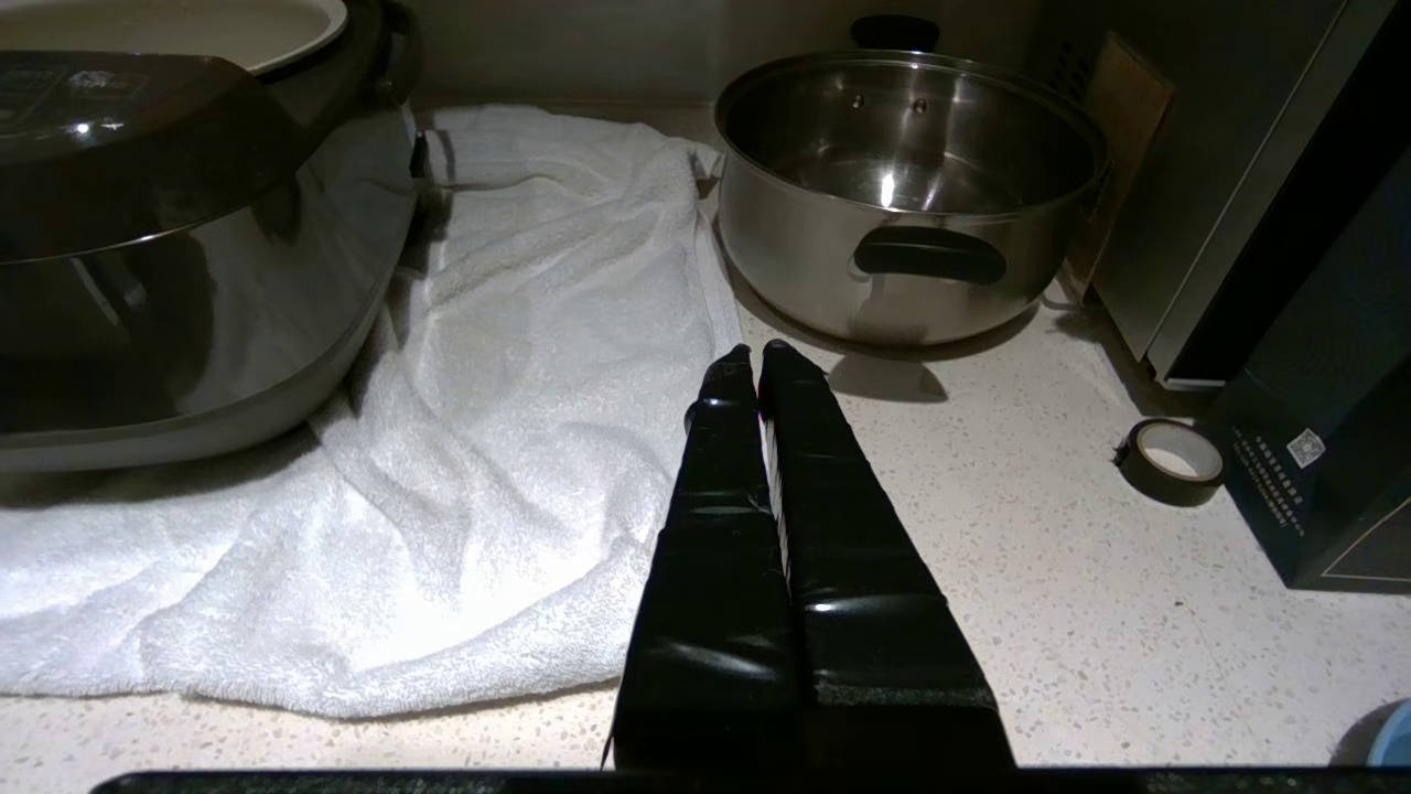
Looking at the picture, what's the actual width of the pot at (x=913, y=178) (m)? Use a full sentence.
To fit around the pot at (x=913, y=178), the fingers should spread 0.23 m.
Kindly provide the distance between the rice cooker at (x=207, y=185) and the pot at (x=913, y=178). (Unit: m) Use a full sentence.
The segment joining the rice cooker at (x=207, y=185) and the pot at (x=913, y=178) has a length of 0.47 m.
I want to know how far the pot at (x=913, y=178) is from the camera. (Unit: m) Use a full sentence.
From the viewpoint of this photo, the pot at (x=913, y=178) is 0.56 m away.
